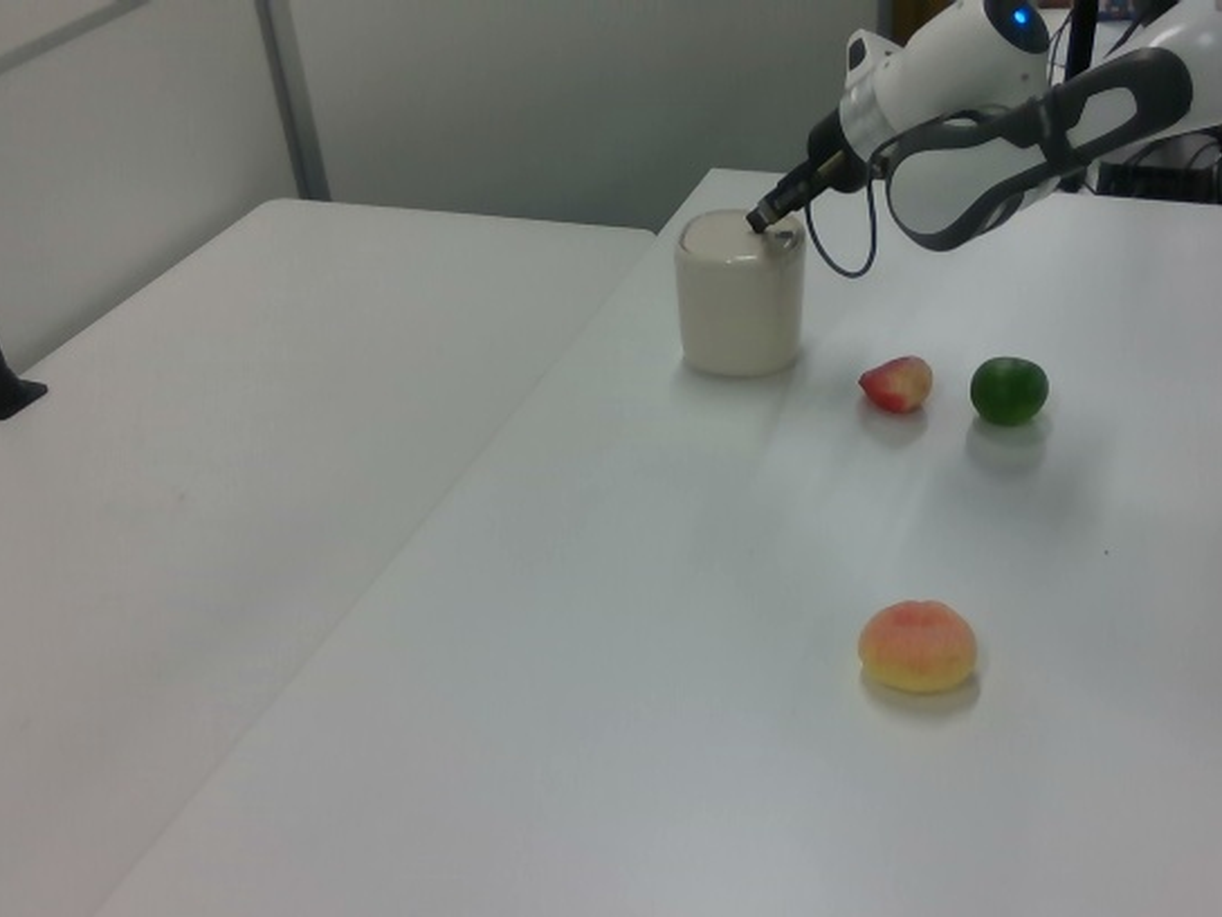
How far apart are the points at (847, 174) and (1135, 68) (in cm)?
32.8
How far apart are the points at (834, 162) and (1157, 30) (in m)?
0.339
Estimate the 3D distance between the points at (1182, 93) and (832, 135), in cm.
35.3
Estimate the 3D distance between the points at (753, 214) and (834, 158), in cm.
14.3
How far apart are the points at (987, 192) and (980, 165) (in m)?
0.022
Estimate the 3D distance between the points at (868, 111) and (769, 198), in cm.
13.5
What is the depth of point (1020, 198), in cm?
114.3
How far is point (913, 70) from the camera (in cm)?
116.7
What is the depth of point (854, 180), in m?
1.281
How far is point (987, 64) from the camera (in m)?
1.123
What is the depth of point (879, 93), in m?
1.201
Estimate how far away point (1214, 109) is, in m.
0.993
